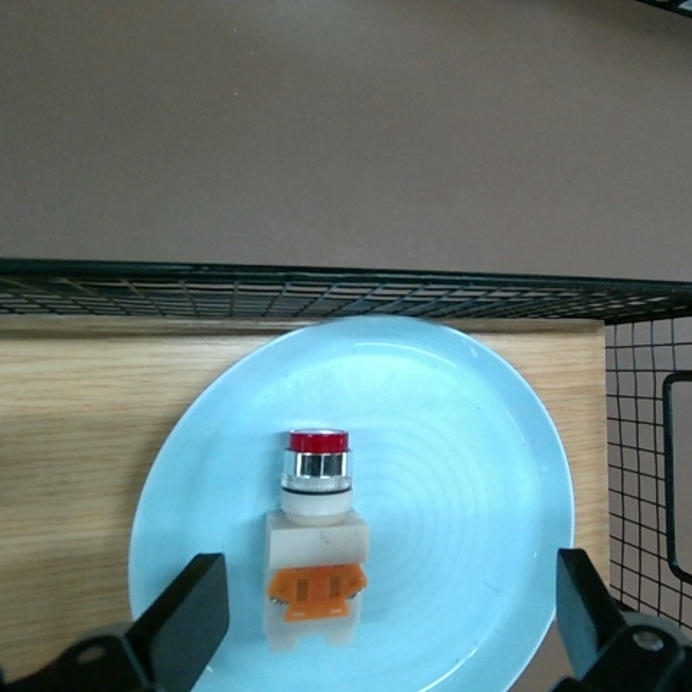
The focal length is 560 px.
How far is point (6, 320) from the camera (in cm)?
19.7
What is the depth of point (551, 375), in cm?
28.0
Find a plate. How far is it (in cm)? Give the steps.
Position in the image: (459, 460)
Edges: (139, 503), (573, 503)
Span in the image = 573 - 139 = 434 px
Real span ≈ 18.4 cm
Distance from the camera = focal length × real span / span in the image = 560 × 18.4 / 434 = 23.7 cm
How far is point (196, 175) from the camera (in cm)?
36.7
